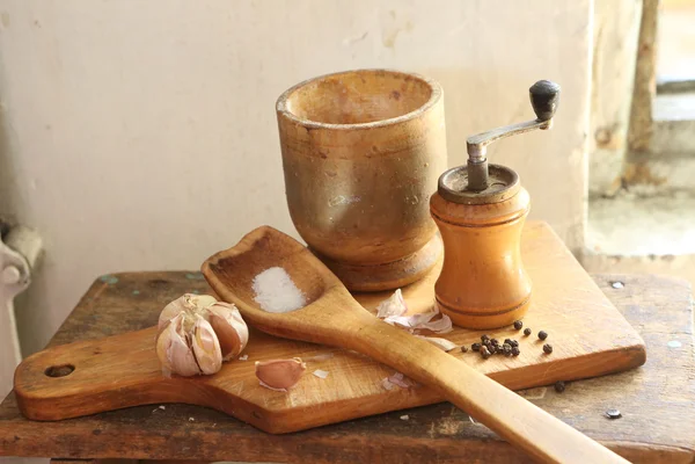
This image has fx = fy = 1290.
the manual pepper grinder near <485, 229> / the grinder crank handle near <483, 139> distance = 55 mm
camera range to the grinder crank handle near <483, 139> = 797 mm
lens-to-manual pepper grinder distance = 802 mm
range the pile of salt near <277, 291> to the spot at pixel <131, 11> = 265 mm
